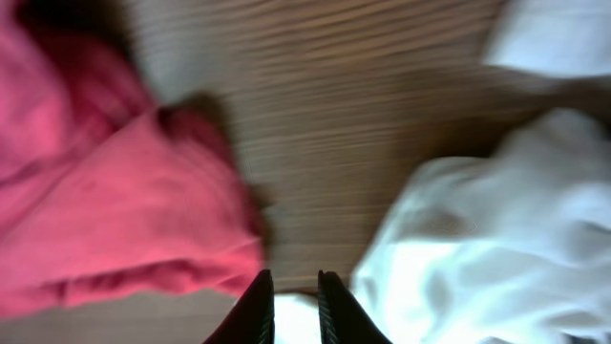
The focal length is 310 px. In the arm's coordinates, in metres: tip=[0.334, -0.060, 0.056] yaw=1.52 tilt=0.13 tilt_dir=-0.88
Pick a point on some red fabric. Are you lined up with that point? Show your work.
Red fabric: at (126, 210)
Spot straight below the gripper: (316, 173)
Offset right in the image: about -0.102 m
Offset up in the image: about -0.023 m
Image right, in the arm's axes = (cos(yaw), sin(yaw)) = (cos(1.52), sin(1.52)) = (0.051, 0.999)
Image up, in the arm's axes = (-sin(yaw), cos(yaw)) = (-0.999, 0.051)
Move = offset right * image right + offset up * image up = -0.102 * (0.051, 0.999) + (-0.023) * (-0.999, 0.051) = (0.018, -0.103) m
Goal = tip + move = (0.334, -0.060) + (0.018, -0.103) = (0.352, -0.163) m
Length of the move = sqrt(0.018^2 + (-0.103)^2) = 0.105 m
Lined up (within 0.02 m)? 0.105 >= 0.02, so no
